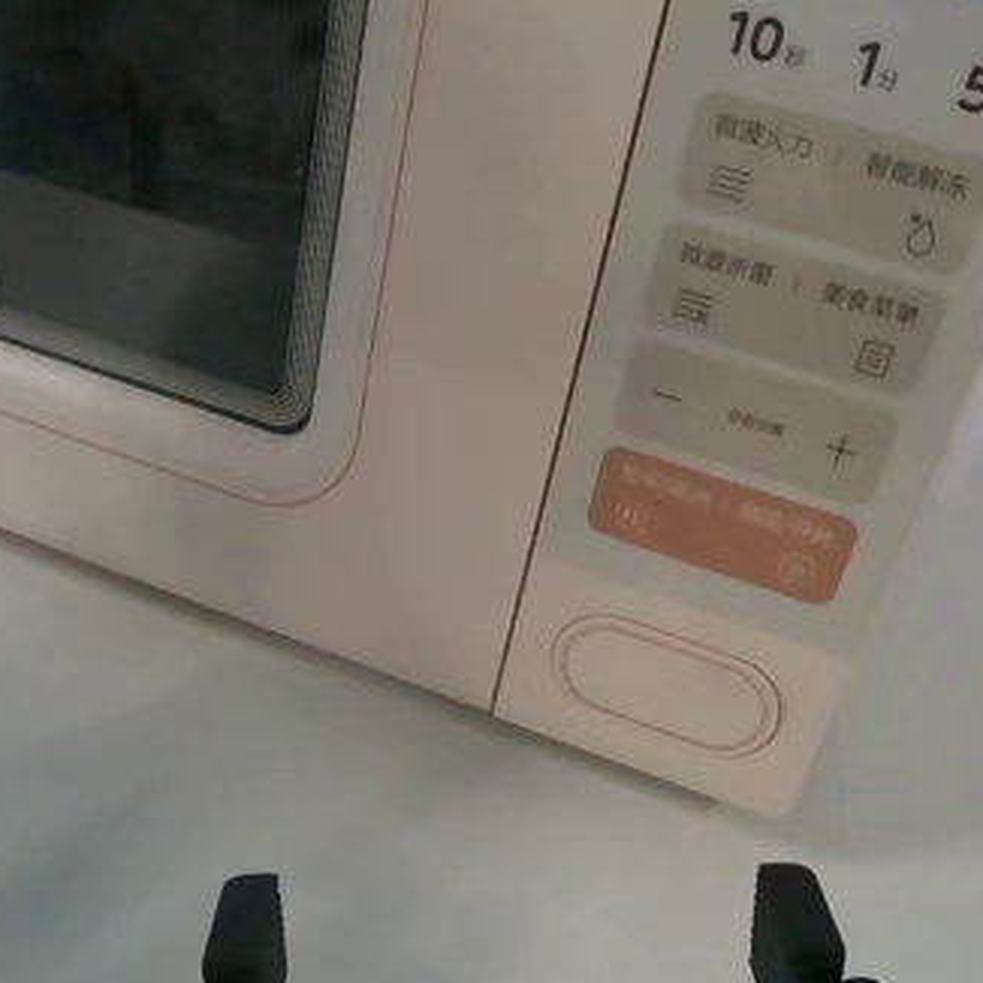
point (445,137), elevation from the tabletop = 156 mm
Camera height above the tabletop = 207 mm
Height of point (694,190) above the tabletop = 159 mm
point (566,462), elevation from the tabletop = 92 mm
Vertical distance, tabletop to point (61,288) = 91 mm
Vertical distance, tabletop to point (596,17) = 187 mm
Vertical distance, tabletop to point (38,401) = 58 mm
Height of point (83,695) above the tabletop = 0 mm
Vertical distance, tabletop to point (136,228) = 113 mm
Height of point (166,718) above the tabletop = 0 mm
